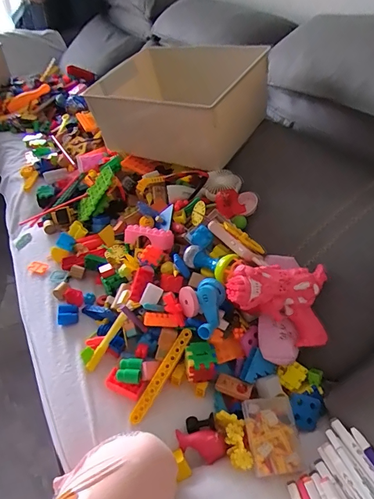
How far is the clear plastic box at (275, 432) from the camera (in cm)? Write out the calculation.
Edge pixels: (266, 398), (279, 476)
True size ≈ 12.4 cm
Apparent size = √((279 − 266)² + (476 − 398)²) = 79 px
Focal length ≈ 370 px
Depth = focal length × true size ÷ apparent size = 370 × 12.4 ÷ 79 = 58.1 cm
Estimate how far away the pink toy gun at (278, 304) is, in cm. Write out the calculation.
Edge pixels: (225, 283), (324, 283)
True size ≈ 17.1 cm
Apparent size = 324 − 225 = 99 px
Depth = focal length × true size ÷ apparent size = 370 × 17.1 ÷ 99 = 63.9 cm
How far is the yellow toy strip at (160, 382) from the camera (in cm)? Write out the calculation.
Edge pixels: (189, 330), (131, 424)
True size ≈ 19.5 cm
Apparent size = √((189 − 131)² + (424 − 330)²) = 110 px
Depth = focal length × true size ÷ apparent size = 370 × 19.5 ÷ 110 = 65.6 cm
